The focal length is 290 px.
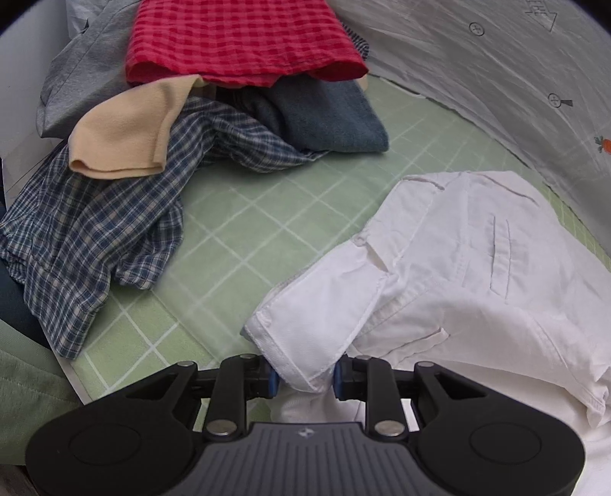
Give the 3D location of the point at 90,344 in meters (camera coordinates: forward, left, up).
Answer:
(0.164, 0.159, -0.049)

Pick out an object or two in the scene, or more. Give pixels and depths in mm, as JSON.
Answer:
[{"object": "green grid mat", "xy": [244, 214], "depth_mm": 236}]

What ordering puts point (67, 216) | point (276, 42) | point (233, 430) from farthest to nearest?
1. point (276, 42)
2. point (67, 216)
3. point (233, 430)

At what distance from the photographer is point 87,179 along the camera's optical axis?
0.14 m

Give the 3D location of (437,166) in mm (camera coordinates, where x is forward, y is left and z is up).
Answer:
(315, -170, 141)

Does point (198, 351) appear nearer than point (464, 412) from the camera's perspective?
No

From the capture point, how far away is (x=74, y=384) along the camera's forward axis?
5.85 inches

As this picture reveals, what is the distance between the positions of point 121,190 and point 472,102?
579mm

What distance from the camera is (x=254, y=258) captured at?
0.709ft

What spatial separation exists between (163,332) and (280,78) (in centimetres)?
24.9

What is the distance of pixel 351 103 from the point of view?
284 millimetres

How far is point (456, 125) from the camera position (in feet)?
1.30

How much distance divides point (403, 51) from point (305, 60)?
36.5 centimetres

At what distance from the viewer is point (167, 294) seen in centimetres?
19.2

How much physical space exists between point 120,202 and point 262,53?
0.589 feet

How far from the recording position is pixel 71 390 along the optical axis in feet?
0.49

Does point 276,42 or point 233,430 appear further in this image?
point 276,42

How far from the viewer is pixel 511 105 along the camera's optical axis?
350 millimetres
